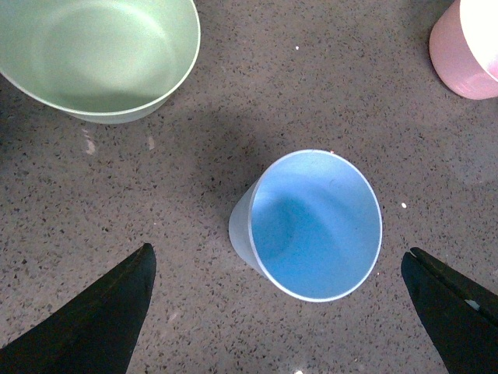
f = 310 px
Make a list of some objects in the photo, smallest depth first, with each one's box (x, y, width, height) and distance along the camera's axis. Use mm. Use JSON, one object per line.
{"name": "green bowl", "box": [0, 0, 201, 124], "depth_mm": 211}
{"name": "blue cup", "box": [229, 150, 153, 152], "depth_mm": 215}

